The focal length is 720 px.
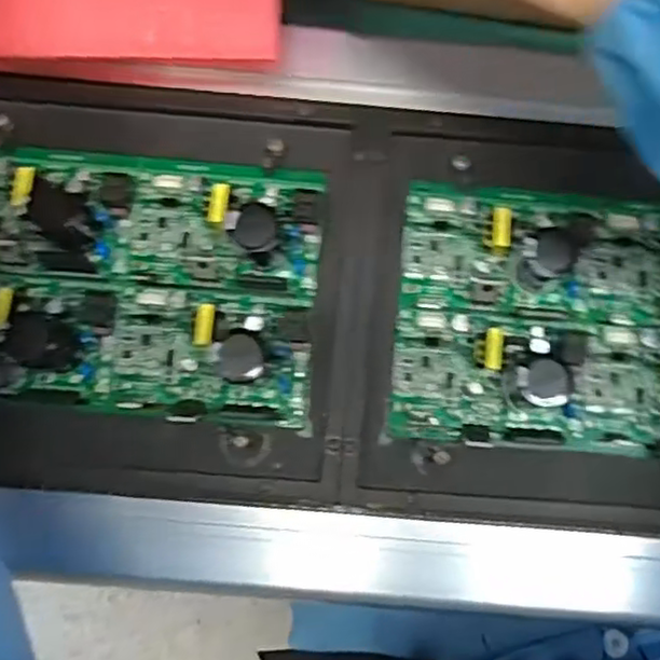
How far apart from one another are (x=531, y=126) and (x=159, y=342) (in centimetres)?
25.0

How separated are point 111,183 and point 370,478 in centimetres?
22.9

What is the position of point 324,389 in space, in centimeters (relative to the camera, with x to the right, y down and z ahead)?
(-0.2, 3.4, 40.8)

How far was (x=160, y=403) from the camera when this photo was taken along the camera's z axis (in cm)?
41.9

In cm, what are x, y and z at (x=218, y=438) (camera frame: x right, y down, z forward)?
(-6.1, 6.0, 40.8)

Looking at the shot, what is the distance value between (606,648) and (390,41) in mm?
438

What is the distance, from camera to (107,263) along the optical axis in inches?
17.10

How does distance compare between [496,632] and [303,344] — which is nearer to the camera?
[303,344]

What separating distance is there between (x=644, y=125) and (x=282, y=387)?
24.2cm

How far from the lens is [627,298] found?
407 mm

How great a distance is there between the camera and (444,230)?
42.3cm

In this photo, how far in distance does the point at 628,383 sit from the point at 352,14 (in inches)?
10.71

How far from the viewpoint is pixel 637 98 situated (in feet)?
0.797

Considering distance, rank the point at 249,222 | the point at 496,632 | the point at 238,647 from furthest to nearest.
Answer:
the point at 238,647 > the point at 496,632 > the point at 249,222

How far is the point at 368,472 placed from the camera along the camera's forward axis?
396mm

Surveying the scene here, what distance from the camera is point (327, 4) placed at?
0.426 meters

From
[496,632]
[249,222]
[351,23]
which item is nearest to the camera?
[249,222]

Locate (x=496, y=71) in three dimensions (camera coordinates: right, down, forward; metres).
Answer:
(0.099, -0.153, 0.416)

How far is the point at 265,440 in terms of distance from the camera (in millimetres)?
411

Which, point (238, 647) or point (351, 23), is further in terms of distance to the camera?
point (238, 647)

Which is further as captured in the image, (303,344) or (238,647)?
(238,647)

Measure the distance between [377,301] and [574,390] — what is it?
0.124 meters

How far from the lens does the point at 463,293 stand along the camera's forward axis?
0.418m
